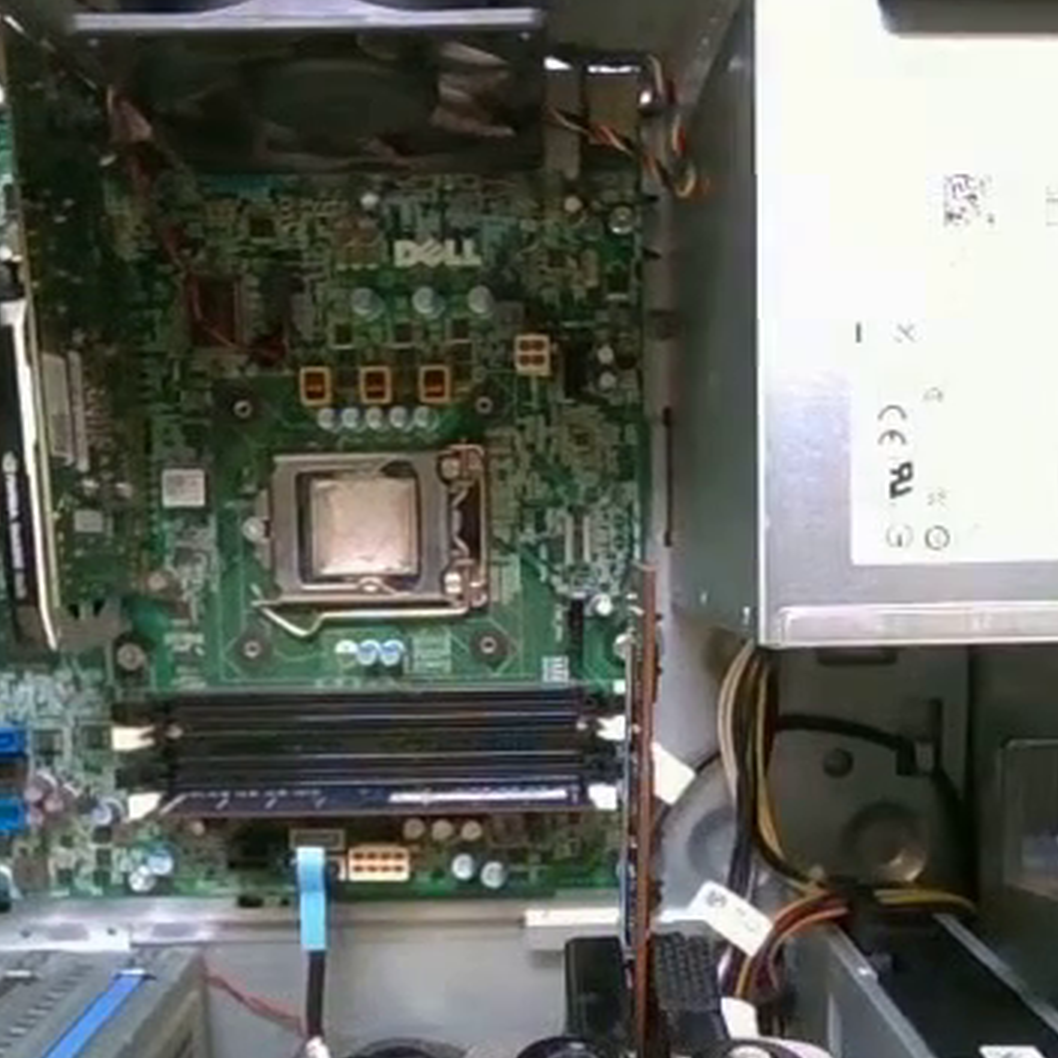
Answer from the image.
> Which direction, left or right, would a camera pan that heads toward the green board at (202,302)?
Left.
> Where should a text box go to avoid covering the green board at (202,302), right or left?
Right.
